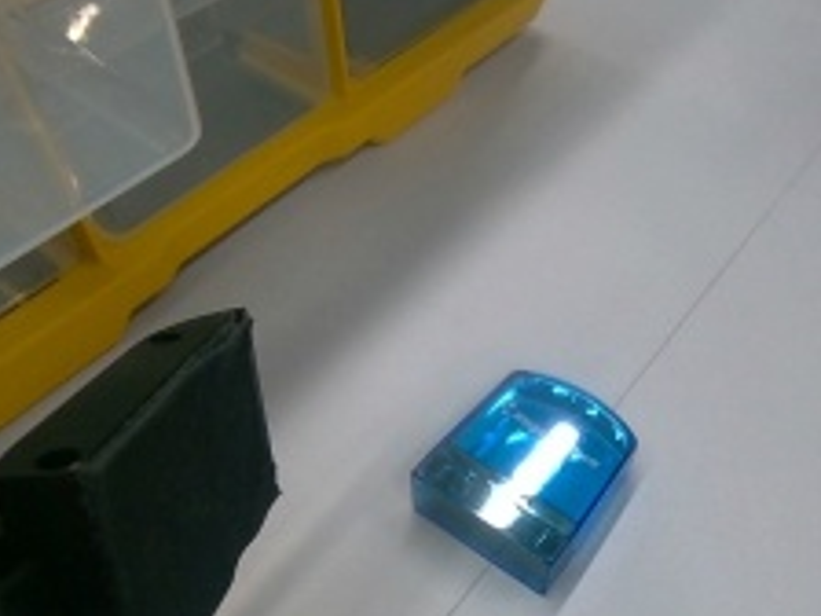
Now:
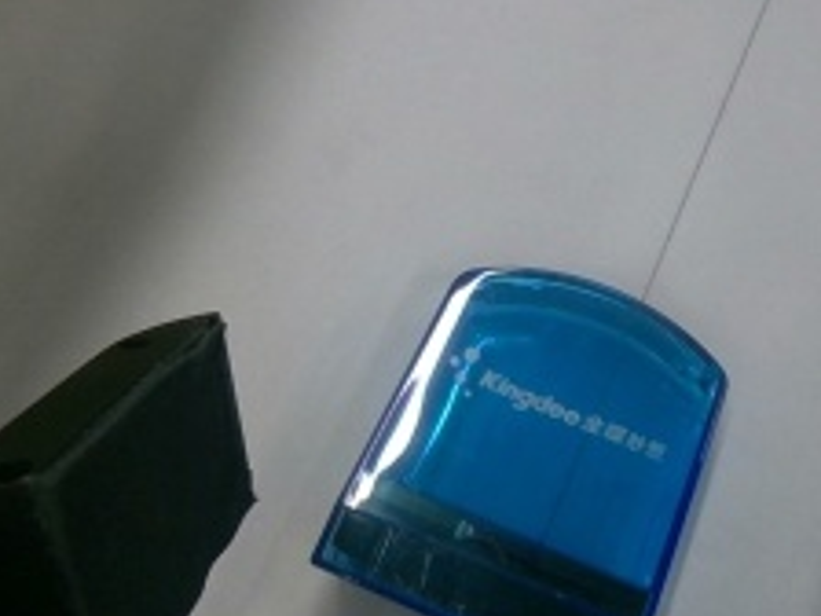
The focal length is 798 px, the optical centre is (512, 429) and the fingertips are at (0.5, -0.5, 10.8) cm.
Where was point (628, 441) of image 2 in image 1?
[581, 457]
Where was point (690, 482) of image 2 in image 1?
[608, 481]
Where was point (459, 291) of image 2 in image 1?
[509, 375]
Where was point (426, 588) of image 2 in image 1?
[463, 495]
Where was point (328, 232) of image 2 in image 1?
[441, 353]
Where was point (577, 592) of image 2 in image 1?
[541, 513]
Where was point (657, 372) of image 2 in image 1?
[602, 431]
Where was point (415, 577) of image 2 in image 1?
[459, 488]
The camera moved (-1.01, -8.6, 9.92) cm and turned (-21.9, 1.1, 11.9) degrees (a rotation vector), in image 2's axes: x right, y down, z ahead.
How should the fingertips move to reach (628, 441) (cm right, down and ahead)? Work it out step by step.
In image 1: (581, 457)
Lens distortion: small
Without the rotation = (581, 457) rotated by (21.9, -1.1, -11.9) degrees = (541, 128)
Parallax in y = 128 - 441 = -313 px
Pixels from centre = 128 - 429 = -301 px
Depth = (focal length * move down - pixels from centre * move ahead) / parallax = (798 * (-8.6) - (-301) * 9.92) / (-313) = (-6862.8 - (-2985.92)) / (-313) = -3876.88 / (-313) = 12.4 cm
Right of the camera = (x - centre x) * depth / focal length = (628 - 512) * 12.4 / 798 = 1.8 cm
Down from the camera = (y - centre y) * depth / focal length = (441 - 429) * 12.4 / 798 = 0.2 cm
Offset = (right, down, depth) - fingertips = (1.8, 0.2, 12.4) - (0.5, -0.5, 10.8) = (1.3, 0.7, 1.6) cm
Between the fingers? maybe
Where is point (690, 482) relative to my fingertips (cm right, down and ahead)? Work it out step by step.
In image 1: (608, 481)
Lens distortion: small
Without the rotation = (608, 481) rotated by (21.9, -1.1, -11.9) degrees = (573, 148)
Parallax in y = 148 - 482 = -334 px
Pixels from centre = 148 - 429 = -281 px
Depth = (focal length * move down - pixels from centre * move ahead) / parallax = (798 * (-8.6) - (-281) * 9.92) / (-334) = (-6862.8 - (-2787.52)) / (-334) = -4075.28 / (-334) = 12.2 cm
Right of the camera = (x - centre x) * depth / focal length = (690 - 512) * 12.2 / 798 = 2.7 cm
Down from the camera = (y - centre y) * depth / focal length = (482 - 429) * 12.2 / 798 = 0.8 cm
Offset = (right, down, depth) - fingertips = (2.7, 0.8, 12.2) - (0.5, -0.5, 10.8) = (2.2, 1.3, 1.4) cm
Between the fingers? maybe
